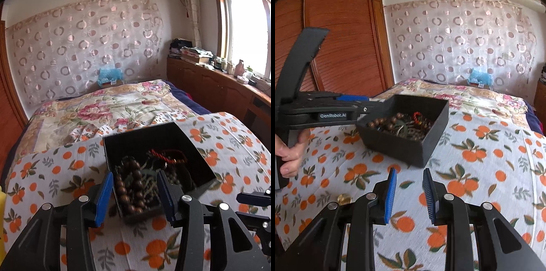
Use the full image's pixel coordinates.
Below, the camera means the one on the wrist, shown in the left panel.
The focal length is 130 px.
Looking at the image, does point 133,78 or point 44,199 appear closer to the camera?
point 44,199

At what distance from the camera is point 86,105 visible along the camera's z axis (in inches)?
41.50

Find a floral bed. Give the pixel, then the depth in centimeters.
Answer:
[115, 108], 97.0 centimeters

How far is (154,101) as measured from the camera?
102.2 cm

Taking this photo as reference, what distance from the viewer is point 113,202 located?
0.574 feet

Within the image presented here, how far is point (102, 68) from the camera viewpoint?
1.697 m

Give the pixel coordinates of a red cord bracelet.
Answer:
[167,155]

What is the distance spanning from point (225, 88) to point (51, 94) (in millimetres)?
2295

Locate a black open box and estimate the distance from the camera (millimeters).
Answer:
(199, 154), 168 millimeters

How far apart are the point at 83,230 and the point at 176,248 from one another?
14.8 centimetres

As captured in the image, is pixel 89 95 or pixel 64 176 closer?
pixel 64 176

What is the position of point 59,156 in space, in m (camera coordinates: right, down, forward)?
(-0.165, 0.045, 0.243)

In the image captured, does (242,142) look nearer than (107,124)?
Yes

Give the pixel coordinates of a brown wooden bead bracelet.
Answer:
[133,188]

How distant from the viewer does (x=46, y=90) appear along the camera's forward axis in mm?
1515

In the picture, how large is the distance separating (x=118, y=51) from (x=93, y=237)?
202.9 centimetres

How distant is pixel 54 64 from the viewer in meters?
1.342

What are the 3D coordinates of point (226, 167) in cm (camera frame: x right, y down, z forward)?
(18.4, 6.2, 20.6)

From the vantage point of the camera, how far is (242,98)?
89.5 centimetres

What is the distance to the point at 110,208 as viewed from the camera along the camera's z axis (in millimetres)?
167

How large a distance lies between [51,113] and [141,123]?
81.4 centimetres
